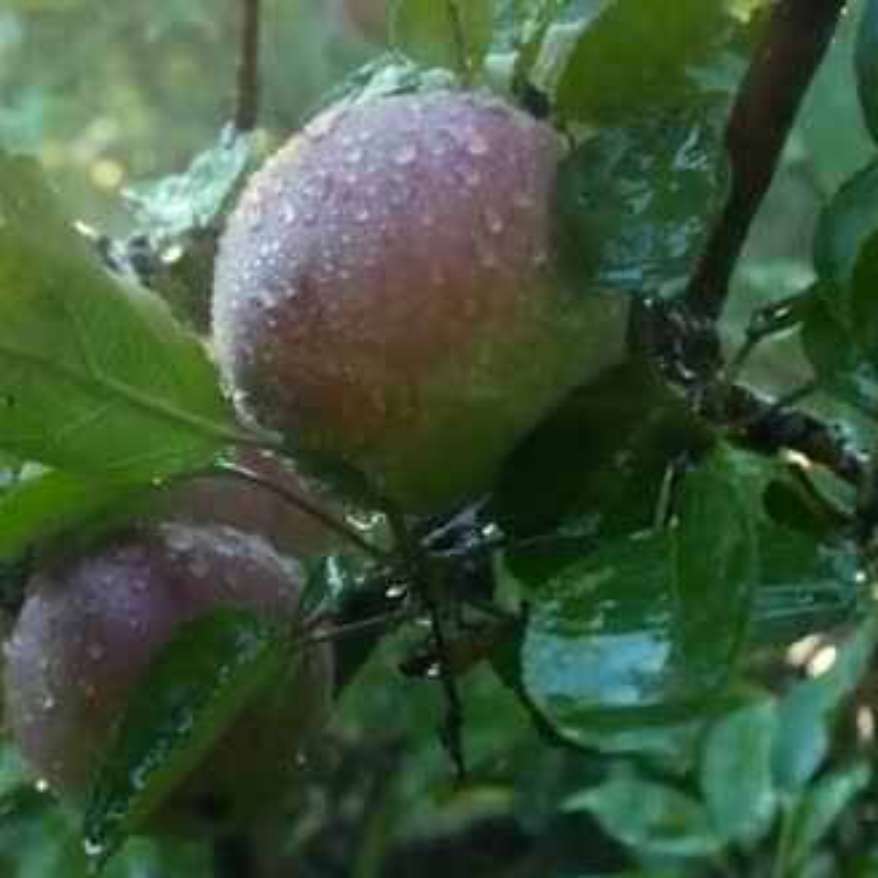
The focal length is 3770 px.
The apple with water droplet at (405,295) has a width of 67 mm.
Along the camera's viewing axis, the apple with water droplet at (405,295) is 603 mm out.
